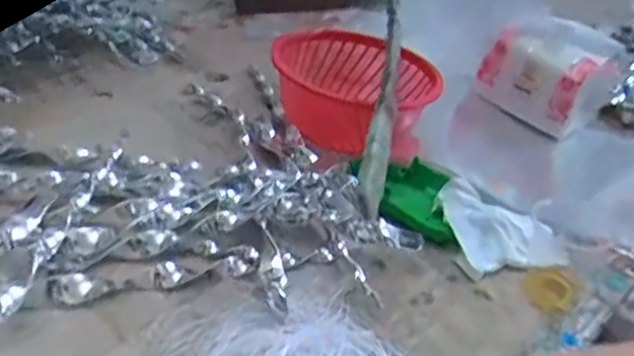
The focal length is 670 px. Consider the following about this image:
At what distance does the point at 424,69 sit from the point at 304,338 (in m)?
0.370

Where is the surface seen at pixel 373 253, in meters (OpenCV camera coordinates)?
(0.051, 0.067, 0.599)

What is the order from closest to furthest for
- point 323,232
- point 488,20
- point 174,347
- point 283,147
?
point 174,347, point 323,232, point 283,147, point 488,20

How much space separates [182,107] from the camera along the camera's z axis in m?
0.765

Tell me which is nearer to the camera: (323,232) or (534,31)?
(323,232)

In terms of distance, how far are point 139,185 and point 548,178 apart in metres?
0.489

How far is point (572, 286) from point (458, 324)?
0.127 m

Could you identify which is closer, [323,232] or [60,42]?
[323,232]

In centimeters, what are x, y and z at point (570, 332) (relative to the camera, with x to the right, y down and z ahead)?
(20.8, 12.6, 55.2)

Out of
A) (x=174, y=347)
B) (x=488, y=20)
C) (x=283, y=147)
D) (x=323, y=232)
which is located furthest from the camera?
(x=488, y=20)

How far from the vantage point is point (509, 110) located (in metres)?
0.812

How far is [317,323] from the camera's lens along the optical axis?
52.1 centimetres

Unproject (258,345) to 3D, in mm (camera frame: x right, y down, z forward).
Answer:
(-43, 123, 495)

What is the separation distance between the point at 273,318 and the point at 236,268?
0.061 metres

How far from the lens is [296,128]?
731 mm

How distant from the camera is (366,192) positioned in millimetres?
468

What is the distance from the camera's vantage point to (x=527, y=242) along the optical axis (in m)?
0.612

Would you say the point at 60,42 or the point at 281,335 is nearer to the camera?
the point at 281,335

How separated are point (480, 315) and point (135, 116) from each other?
0.425 m

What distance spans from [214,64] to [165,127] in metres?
0.167

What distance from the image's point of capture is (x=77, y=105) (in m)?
0.747

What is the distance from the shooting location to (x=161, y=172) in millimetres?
631

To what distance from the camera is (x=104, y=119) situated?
73.3cm
